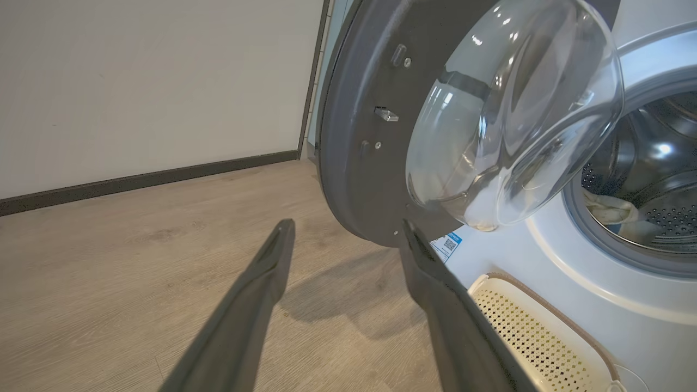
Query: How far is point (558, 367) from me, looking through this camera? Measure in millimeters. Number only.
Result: 548
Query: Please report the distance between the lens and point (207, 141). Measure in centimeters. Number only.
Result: 84
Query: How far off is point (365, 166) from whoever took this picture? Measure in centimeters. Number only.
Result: 27
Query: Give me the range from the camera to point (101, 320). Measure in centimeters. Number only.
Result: 49
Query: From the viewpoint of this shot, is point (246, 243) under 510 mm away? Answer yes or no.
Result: no
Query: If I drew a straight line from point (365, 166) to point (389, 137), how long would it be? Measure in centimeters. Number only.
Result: 4
